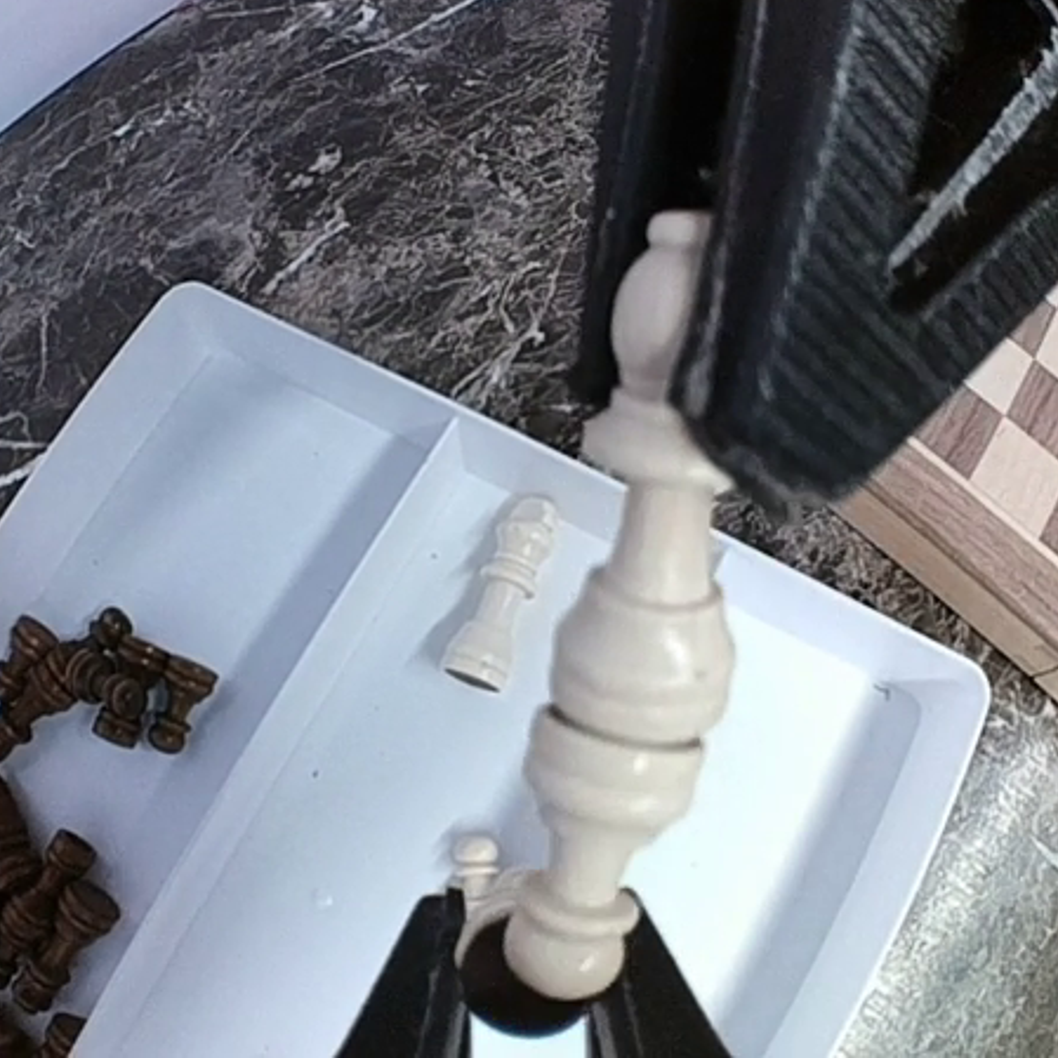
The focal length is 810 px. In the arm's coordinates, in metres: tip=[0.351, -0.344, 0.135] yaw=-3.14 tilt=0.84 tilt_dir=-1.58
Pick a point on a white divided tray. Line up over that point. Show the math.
White divided tray: at (286, 510)
Going straight down, the gripper lands at: (530, 924)
Offset right in the image: about -0.070 m
Offset up in the image: about 0.107 m
Image right, in the arm's axes = (cos(yaw), sin(yaw)) = (cos(-3.14), sin(-3.14)) = (-1.000, -0.002)
Image up, in the arm's axes = (-sin(yaw), cos(yaw)) = (0.002, -1.000)
Move = offset right * image right + offset up * image up = -0.070 * (-1.000, -0.002) + 0.107 * (0.002, -1.000) = (0.070, -0.107) m
New position = tip + move = (0.351, -0.344) + (0.070, -0.107) = (0.421, -0.451) m
Distance to move = sqrt(0.070^2 + (-0.107)^2) = 0.128 m
Lined up to begin with (within 0.02 m)? 0.128 >= 0.02, so no
